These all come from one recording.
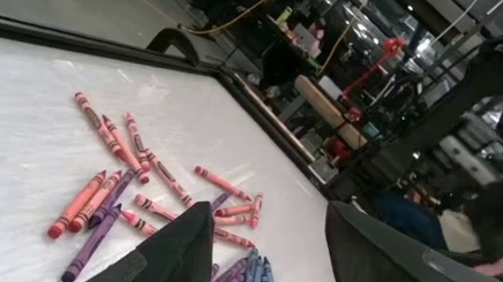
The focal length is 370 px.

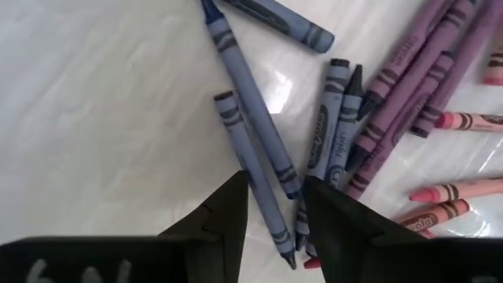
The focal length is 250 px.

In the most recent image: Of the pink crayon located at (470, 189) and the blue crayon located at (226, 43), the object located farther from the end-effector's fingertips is the pink crayon.
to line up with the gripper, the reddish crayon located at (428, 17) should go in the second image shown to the left.
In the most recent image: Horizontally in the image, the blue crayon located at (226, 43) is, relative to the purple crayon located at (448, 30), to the left.
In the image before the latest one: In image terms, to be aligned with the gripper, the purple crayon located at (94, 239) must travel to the right.
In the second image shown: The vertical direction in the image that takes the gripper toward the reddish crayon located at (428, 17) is up.
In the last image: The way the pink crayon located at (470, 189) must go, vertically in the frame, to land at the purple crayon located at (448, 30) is up.
